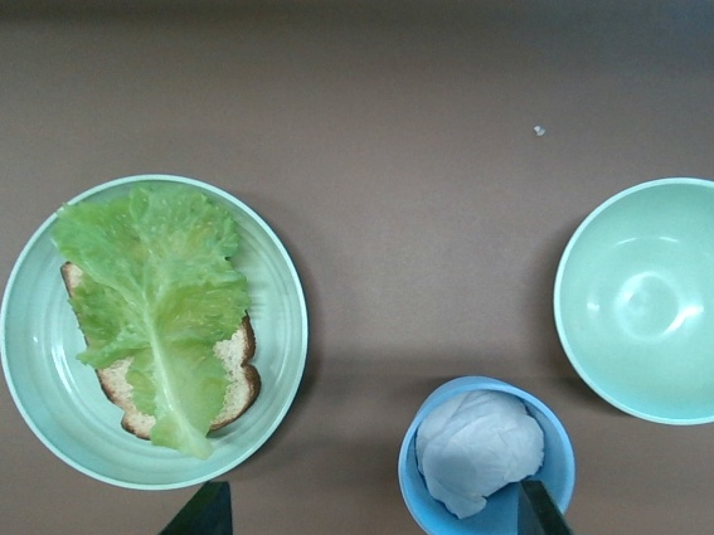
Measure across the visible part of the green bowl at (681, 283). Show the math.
Real size ≈ 13.4 cm
Edges: (680, 178), (680, 423)
Apparent size = 423 - 178 = 245 px
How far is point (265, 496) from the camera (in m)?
0.328
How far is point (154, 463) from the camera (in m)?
0.316
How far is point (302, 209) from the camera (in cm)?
32.9
